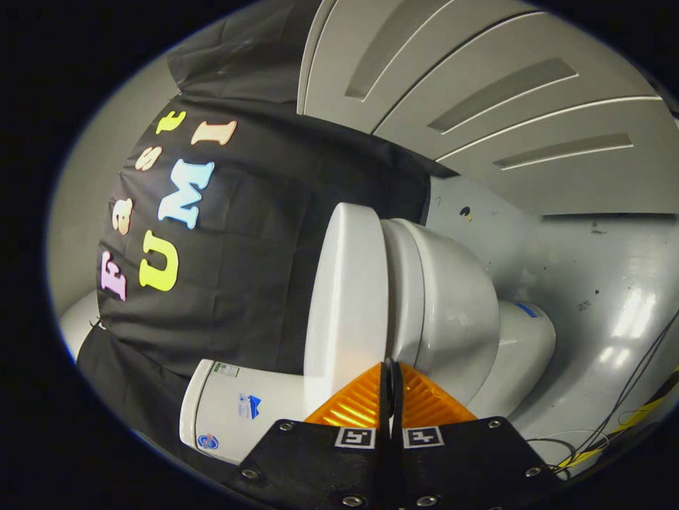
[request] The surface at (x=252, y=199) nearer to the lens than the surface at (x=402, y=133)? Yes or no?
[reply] no
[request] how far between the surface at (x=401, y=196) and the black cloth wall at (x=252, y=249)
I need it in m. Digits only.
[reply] 0.876
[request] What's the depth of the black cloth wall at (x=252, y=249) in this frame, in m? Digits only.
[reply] 1.124
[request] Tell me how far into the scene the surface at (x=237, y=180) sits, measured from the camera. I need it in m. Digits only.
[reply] 1.071
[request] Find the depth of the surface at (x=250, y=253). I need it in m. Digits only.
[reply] 1.125
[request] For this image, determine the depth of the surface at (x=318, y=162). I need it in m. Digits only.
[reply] 1.144
